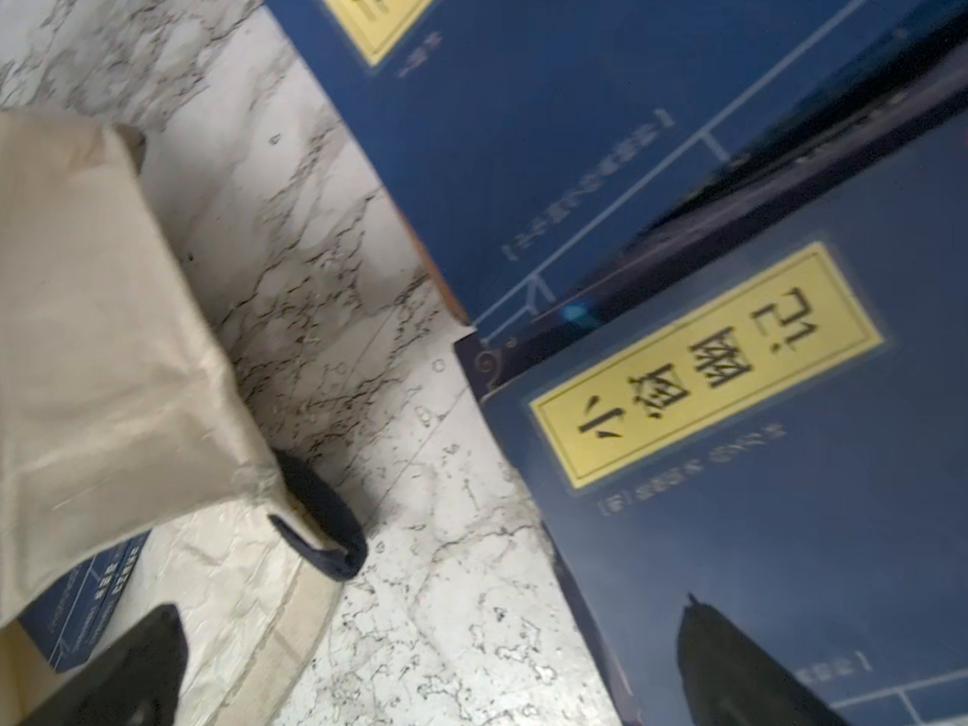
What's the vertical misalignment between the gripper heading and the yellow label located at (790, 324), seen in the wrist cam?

30 mm up

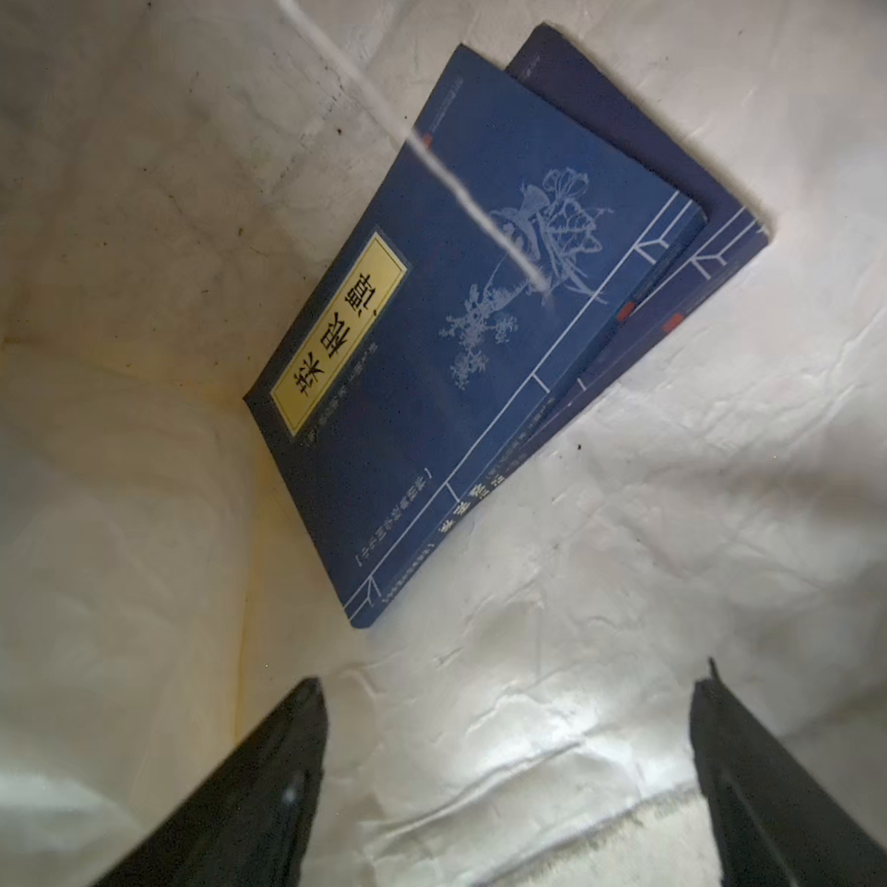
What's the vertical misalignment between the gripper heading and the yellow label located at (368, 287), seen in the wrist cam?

45 mm up

